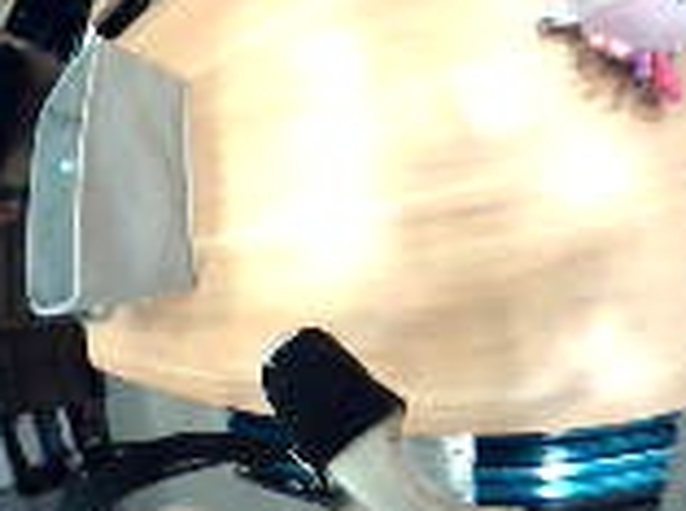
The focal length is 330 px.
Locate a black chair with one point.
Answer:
[329, 395]

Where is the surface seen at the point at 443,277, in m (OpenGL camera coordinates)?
(0.086, -0.020, -0.272)

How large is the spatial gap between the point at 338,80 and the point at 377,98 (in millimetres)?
54

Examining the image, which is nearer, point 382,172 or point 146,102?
point 382,172

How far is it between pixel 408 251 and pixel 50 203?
537 millimetres

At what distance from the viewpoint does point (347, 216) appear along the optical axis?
12.26 inches

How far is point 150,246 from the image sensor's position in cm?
34.4

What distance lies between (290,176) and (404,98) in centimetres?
14.5

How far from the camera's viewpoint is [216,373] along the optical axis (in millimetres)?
384

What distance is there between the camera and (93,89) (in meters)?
0.285

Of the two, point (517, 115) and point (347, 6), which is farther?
point (347, 6)

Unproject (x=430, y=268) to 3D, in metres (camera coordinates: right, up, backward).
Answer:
(0.076, -0.012, -0.277)

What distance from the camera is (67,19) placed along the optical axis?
141.7 cm

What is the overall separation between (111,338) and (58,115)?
1.335ft

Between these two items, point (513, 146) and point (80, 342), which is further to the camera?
point (80, 342)

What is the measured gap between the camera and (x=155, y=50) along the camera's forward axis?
0.485 meters

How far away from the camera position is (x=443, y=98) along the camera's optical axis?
0.269 meters

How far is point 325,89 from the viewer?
1.059 ft
